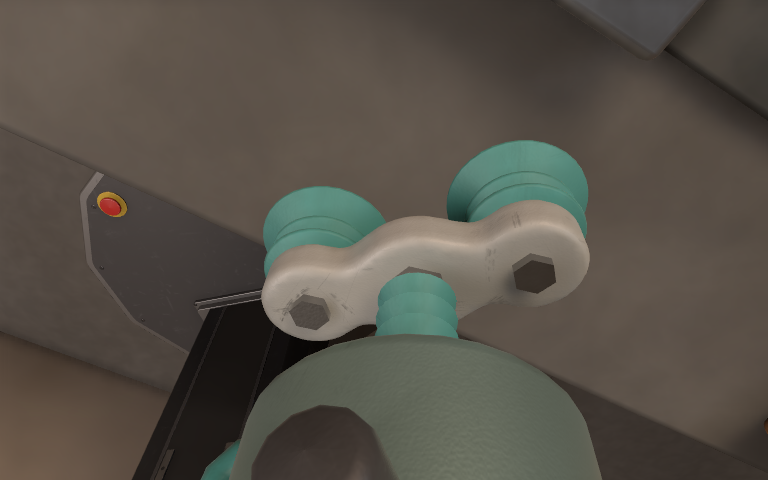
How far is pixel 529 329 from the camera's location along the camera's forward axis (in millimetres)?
254

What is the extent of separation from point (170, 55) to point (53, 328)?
1.518m

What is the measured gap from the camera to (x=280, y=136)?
20.2cm

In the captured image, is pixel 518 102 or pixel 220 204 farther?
pixel 220 204

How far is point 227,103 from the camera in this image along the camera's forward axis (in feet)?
0.642

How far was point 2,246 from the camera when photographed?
1276mm

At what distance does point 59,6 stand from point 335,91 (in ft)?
0.310

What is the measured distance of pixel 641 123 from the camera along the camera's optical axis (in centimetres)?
19.1

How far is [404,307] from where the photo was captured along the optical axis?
10.1 centimetres

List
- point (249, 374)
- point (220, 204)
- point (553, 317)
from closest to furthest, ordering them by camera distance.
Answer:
point (220, 204)
point (553, 317)
point (249, 374)

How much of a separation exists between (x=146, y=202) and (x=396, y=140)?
769 mm

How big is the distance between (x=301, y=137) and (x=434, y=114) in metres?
0.050

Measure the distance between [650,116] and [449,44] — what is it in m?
0.076

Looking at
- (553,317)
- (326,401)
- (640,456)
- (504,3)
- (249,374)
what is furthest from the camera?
(640,456)

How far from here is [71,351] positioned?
1488mm

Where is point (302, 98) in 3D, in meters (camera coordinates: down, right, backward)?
(-0.051, -0.029, -0.193)

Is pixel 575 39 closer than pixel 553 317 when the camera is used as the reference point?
Yes

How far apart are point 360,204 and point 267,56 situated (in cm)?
8.5

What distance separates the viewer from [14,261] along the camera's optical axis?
51.26 inches

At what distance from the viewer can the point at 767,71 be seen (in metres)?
0.172

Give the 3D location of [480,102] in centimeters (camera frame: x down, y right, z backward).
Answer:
(-4.8, 3.4, -19.0)

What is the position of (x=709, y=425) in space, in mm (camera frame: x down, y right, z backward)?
(99, 174, -289)
